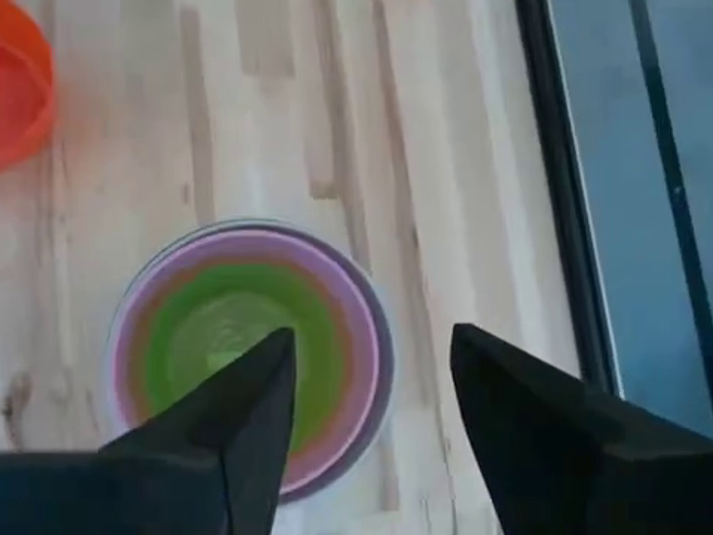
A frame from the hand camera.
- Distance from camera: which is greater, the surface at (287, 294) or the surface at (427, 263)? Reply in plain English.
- Depth comparison of the surface at (287, 294) and the surface at (427, 263): the farther is the surface at (427, 263).
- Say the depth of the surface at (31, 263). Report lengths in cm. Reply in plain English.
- The image puts the surface at (31, 263) at a depth of 31.1 cm.
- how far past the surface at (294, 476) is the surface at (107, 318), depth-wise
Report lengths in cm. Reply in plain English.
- The distance from the camera to the surface at (107, 318) exceeds that to the surface at (294, 476) by 4.8 cm.
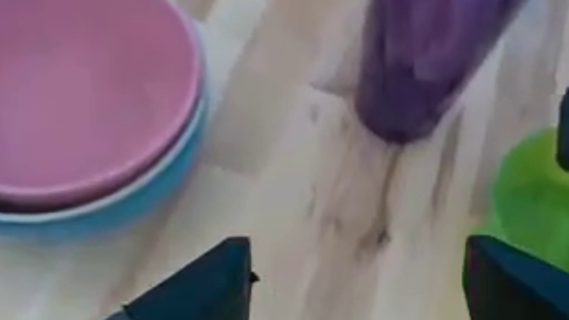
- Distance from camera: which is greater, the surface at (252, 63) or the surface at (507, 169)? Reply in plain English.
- Depth comparison of the surface at (252, 63) and the surface at (507, 169): the farther is the surface at (252, 63).
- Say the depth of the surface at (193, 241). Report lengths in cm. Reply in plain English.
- The image puts the surface at (193, 241) at a depth of 36.2 cm.
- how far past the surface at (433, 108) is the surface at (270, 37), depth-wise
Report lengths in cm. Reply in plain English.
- The distance from the camera to the surface at (270, 37) exceeds that to the surface at (433, 108) by 7.7 cm.
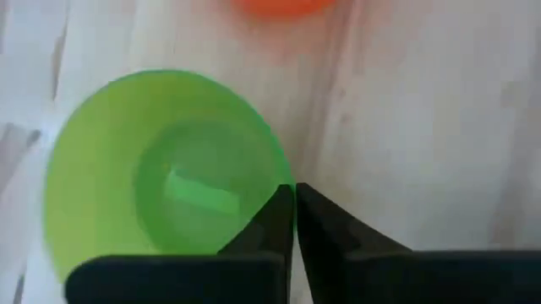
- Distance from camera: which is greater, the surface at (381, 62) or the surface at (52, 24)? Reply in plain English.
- Depth comparison of the surface at (381, 62) and the surface at (52, 24): the farther is the surface at (52, 24).
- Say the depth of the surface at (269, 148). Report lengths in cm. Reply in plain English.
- The image puts the surface at (269, 148) at a depth of 13.8 cm.
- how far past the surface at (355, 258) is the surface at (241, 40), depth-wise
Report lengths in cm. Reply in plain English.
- The distance from the camera to the surface at (241, 40) exceeds that to the surface at (355, 258) by 10.1 cm.
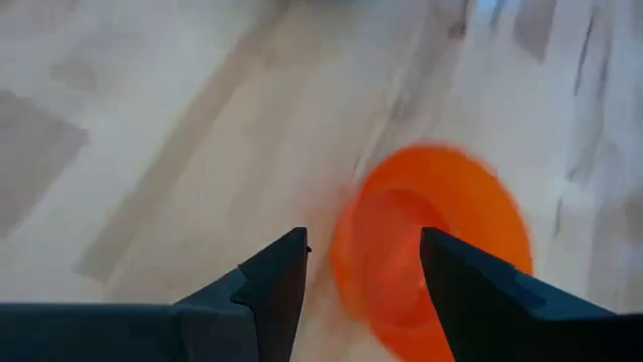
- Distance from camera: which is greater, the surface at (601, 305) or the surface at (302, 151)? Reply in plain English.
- Depth comparison of the surface at (601, 305) and the surface at (302, 151): the farther is the surface at (601, 305).
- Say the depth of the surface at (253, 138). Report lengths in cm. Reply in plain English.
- The image puts the surface at (253, 138) at a depth of 18.6 cm.
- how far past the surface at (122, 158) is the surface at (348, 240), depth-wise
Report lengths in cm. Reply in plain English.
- The distance from the camera to the surface at (348, 240) exceeds that to the surface at (122, 158) by 3.5 cm.
